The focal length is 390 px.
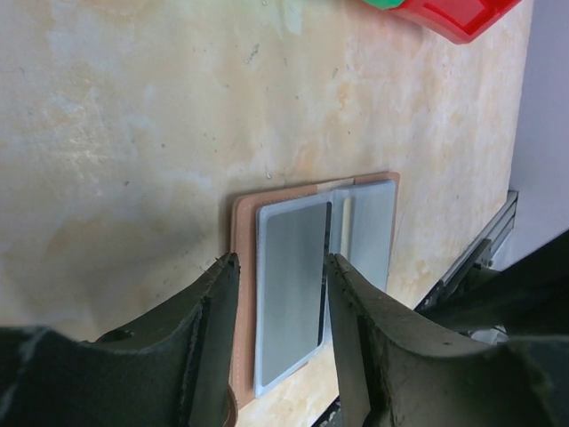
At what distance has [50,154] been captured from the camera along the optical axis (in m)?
0.106

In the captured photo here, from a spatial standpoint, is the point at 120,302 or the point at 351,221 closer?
the point at 120,302

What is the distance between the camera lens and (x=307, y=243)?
0.639 feet

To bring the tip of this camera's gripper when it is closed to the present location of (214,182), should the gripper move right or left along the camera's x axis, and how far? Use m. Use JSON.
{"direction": "left", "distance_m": 0.027}

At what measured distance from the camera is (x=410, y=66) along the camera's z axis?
273mm

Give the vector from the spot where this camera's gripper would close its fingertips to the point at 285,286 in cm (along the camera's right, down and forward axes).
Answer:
(0.1, 1.6, 3.9)

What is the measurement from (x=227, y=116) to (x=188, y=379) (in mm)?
110

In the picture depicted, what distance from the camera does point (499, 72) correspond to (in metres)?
0.471

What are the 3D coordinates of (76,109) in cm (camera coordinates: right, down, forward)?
(-6.0, -3.0, 10.9)

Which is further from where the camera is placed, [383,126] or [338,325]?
[383,126]

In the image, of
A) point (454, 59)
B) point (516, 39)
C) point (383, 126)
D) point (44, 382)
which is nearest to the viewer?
point (44, 382)

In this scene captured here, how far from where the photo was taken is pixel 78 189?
11.4 centimetres

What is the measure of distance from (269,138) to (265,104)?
1.5 centimetres

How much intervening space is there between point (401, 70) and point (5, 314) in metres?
0.257

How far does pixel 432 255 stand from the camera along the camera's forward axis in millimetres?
389

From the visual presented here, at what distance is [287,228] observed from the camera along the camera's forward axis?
180 mm

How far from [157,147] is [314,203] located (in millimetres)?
87

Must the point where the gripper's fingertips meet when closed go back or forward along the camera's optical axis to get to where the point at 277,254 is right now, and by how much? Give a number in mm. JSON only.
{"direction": "forward", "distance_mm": 29}

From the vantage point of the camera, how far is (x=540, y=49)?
0.616 metres

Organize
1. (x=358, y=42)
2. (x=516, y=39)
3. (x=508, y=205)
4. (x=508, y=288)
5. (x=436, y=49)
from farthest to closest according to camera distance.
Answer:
(x=508, y=205), (x=516, y=39), (x=436, y=49), (x=358, y=42), (x=508, y=288)

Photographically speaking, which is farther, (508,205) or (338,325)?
(508,205)

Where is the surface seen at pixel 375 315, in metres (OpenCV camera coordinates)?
(0.021, 0.023, 0.087)

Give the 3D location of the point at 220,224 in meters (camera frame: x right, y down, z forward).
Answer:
(-0.027, 0.005, 0.159)

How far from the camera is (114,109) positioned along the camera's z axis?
0.118m

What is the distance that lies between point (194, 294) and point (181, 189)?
5.3 centimetres

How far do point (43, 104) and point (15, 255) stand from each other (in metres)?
0.042

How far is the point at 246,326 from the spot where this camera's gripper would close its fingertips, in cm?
4.6
